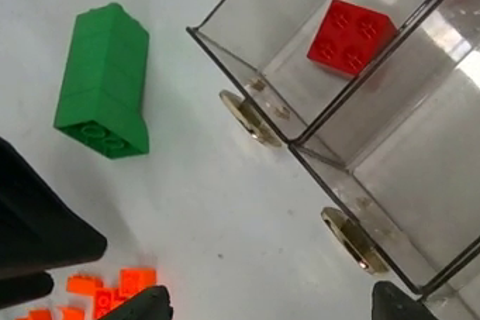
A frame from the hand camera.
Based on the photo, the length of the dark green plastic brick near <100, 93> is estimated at 85 mm.
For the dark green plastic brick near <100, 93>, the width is 47 mm.
